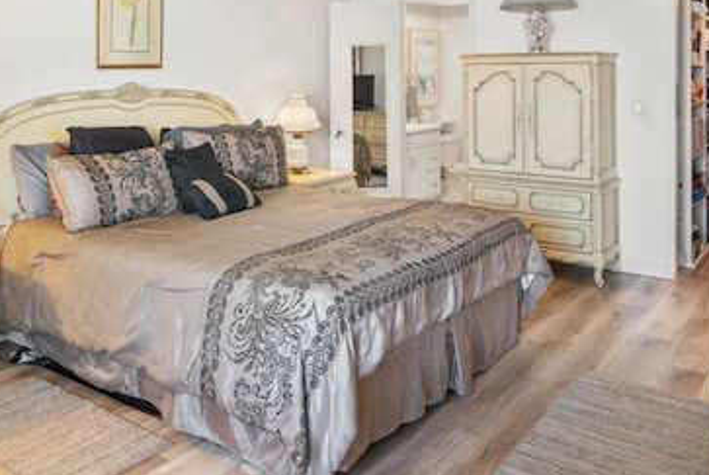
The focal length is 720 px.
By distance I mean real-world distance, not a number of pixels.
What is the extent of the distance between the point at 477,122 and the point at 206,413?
3529 millimetres

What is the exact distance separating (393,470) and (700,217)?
4483 millimetres

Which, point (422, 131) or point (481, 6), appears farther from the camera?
point (422, 131)

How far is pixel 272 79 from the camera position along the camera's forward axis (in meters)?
5.56

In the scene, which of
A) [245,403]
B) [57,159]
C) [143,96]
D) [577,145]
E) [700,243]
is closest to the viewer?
[245,403]

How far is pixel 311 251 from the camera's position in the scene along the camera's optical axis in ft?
9.75

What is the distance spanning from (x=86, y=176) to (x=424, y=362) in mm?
1829

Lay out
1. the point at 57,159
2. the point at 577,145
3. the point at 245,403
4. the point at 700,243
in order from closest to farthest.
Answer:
the point at 245,403 < the point at 57,159 < the point at 577,145 < the point at 700,243

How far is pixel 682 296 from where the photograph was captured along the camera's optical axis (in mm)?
5104

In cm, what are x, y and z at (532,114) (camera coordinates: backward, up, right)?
(-540, 90, 127)

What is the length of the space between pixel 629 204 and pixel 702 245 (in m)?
1.20

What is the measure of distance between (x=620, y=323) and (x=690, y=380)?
82 cm

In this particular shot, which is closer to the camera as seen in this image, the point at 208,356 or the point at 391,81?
the point at 208,356

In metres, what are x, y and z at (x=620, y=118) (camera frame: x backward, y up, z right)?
(-5.51, 0.88, 1.91)

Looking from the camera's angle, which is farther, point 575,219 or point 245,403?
point 575,219

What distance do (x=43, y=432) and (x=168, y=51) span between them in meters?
2.66

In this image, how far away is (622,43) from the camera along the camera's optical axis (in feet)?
17.7

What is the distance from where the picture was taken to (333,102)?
595 centimetres

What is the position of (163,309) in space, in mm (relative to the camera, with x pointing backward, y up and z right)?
(-2874, -291, -774)

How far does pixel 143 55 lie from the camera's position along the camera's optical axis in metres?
4.45

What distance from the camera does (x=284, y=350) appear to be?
2.50 metres

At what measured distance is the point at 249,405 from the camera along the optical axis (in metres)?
2.59

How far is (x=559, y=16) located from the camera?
5558mm
